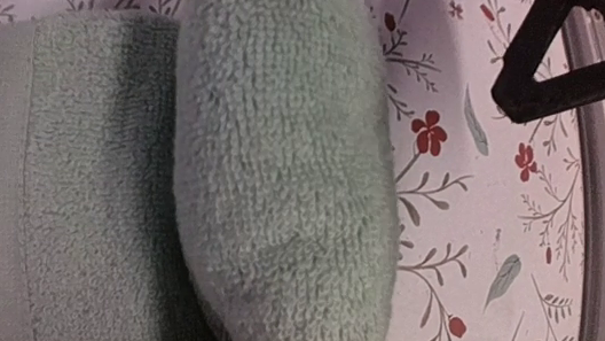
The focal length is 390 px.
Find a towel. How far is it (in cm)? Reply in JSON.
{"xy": [284, 192], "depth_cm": 6.7}
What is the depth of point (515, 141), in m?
0.17
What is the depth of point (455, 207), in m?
0.15
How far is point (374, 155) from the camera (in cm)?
7.6
